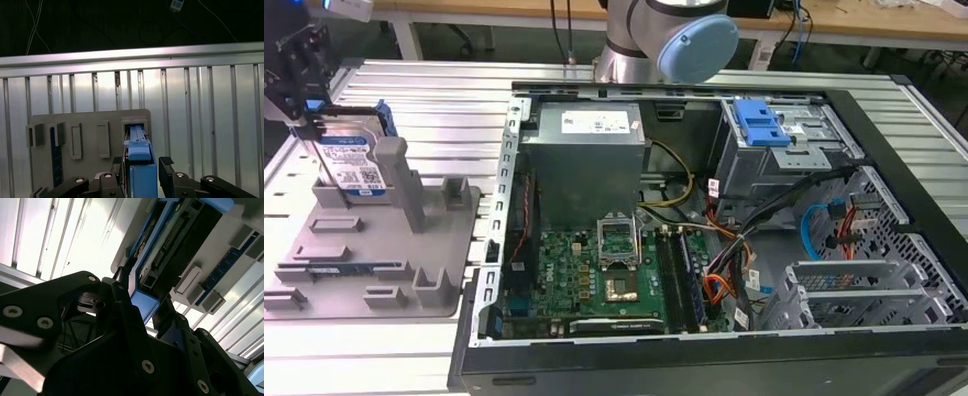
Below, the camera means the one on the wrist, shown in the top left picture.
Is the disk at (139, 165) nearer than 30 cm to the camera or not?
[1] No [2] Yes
2
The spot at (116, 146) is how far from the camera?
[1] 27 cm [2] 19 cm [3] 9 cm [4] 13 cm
1
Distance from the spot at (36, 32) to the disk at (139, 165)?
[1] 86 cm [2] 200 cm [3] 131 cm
3
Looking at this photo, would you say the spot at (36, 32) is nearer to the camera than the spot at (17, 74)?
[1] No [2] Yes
1
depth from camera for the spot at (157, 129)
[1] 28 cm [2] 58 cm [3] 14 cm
1
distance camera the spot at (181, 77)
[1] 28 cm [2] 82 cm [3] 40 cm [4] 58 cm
1
